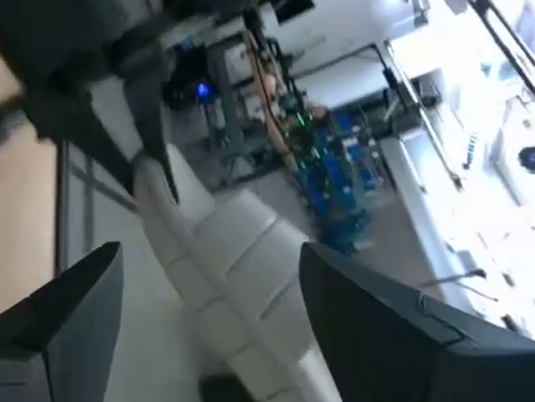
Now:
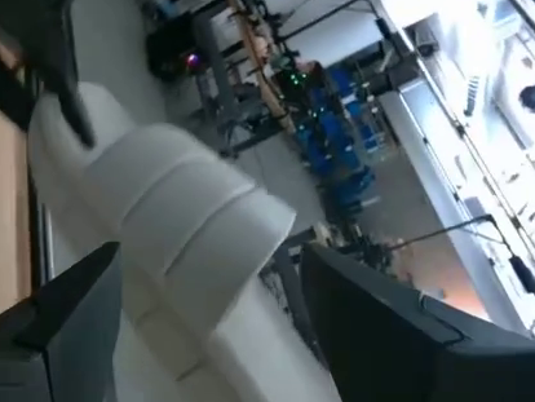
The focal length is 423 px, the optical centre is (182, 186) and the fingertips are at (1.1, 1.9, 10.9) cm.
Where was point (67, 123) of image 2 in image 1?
[168, 186]
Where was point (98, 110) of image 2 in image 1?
[179, 173]
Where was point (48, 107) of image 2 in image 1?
[155, 173]
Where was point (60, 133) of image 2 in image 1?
[165, 196]
